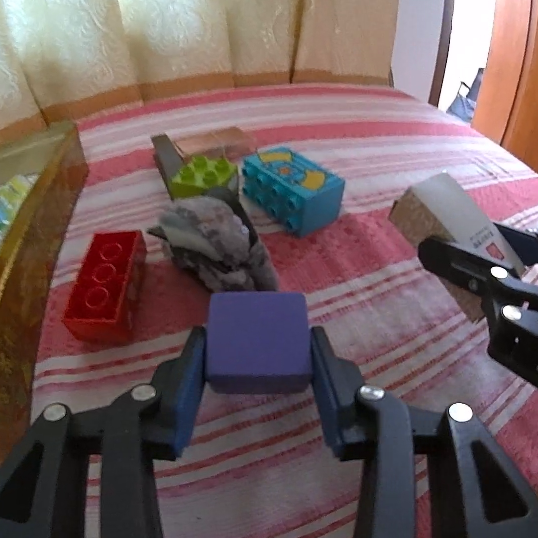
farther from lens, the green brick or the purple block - the green brick
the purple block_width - 37 millimeters
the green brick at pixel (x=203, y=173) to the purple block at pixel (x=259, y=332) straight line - 109 millimeters
